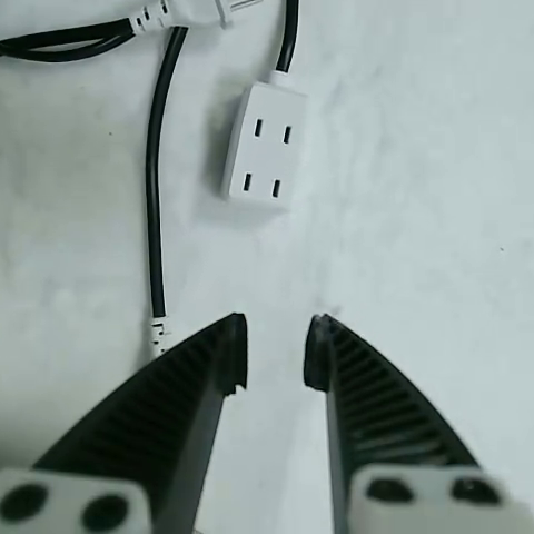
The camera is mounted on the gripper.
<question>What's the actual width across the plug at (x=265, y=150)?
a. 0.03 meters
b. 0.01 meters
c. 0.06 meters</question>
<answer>a</answer>
